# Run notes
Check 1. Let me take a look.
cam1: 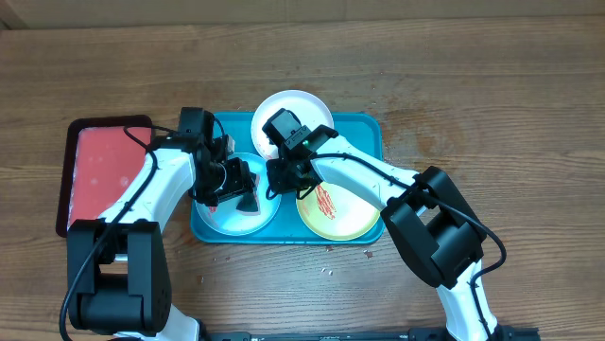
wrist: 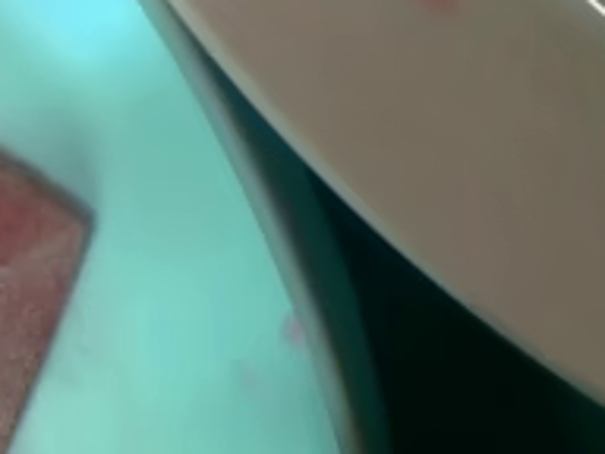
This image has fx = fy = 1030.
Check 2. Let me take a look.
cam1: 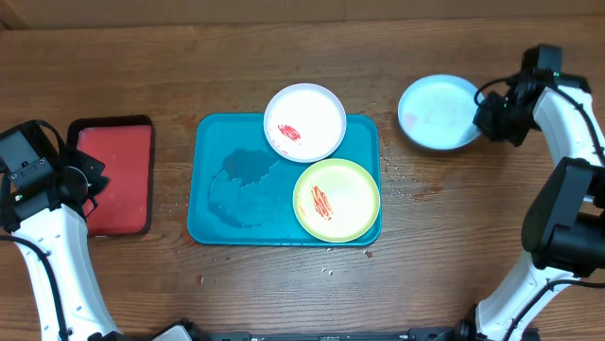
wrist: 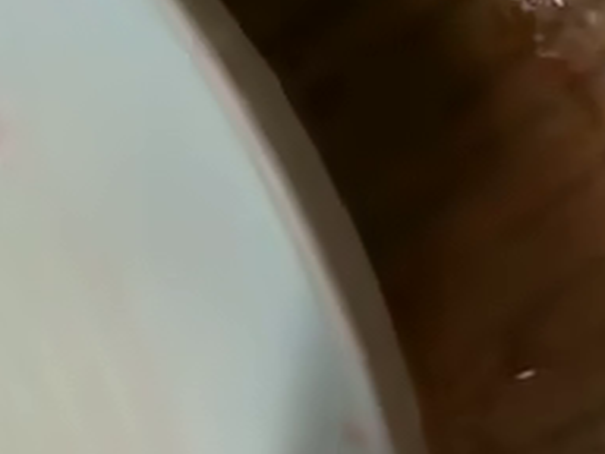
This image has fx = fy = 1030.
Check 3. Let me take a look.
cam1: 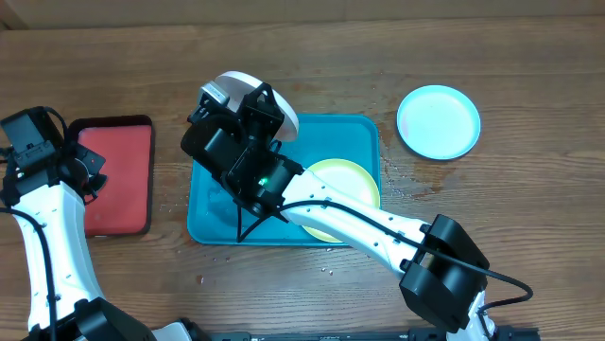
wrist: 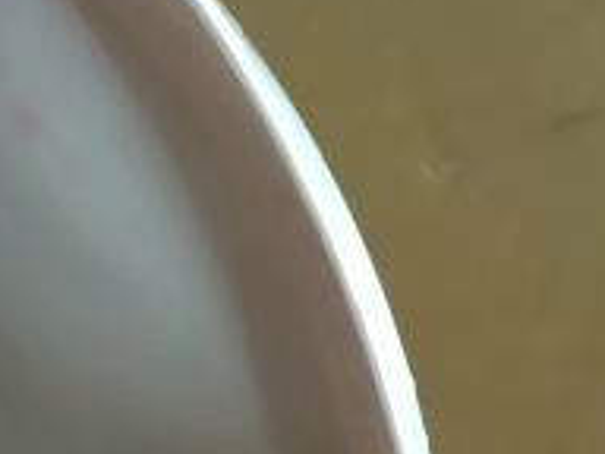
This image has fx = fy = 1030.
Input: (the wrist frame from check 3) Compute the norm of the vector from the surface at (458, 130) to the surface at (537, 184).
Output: roughly 47 millimetres
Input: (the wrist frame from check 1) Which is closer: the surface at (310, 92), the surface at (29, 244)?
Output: The surface at (310, 92), it seems.
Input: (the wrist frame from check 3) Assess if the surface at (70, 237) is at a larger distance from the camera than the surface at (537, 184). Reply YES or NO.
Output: NO
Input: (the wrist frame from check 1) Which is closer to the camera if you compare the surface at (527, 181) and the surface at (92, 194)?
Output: The surface at (527, 181), I think.
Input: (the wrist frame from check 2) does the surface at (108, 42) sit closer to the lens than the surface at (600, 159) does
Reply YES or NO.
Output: YES
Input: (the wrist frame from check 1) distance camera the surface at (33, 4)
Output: It's 101 millimetres away.
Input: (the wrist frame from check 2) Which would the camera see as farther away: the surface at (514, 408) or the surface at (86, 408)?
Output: The surface at (514, 408) sits farther back.
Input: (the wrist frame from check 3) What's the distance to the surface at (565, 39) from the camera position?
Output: It's about 440 millimetres away.
